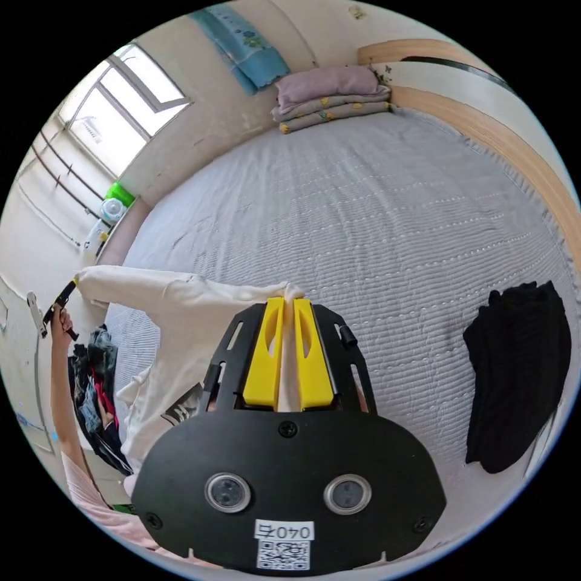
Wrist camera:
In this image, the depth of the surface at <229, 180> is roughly 0.602 m.
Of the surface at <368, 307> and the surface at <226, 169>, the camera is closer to the surface at <368, 307>.
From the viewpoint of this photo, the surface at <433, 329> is 0.166 m away.
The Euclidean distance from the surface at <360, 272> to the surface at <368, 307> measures 0.054 m.
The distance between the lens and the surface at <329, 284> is 0.245 m.
